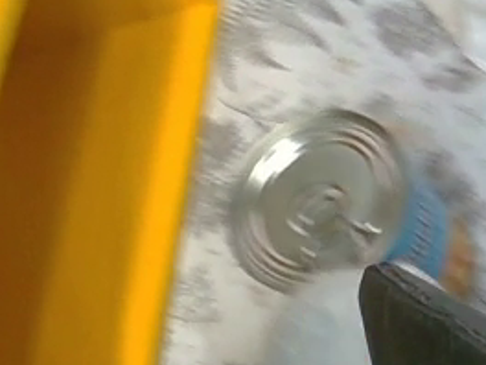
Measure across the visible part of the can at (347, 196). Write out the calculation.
Actual size ≈ 8.8 cm
Edge pixels: (231, 205), (435, 190)
Size in pixels = √((435 − 231)² + (205 − 190)²) = 205 px
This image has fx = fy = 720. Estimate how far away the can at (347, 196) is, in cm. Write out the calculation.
Distance from the camera = focal length × actual size ÷ size in pixels = 720 × 8.8 ÷ 205 = 30.9 cm
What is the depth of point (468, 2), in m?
0.412
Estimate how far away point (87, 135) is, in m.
0.561
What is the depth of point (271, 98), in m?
0.487
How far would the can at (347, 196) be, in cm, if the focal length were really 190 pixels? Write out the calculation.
Distance from the camera = focal length × actual size ÷ size in pixels = 190 × 8.8 ÷ 205 = 8.2 cm
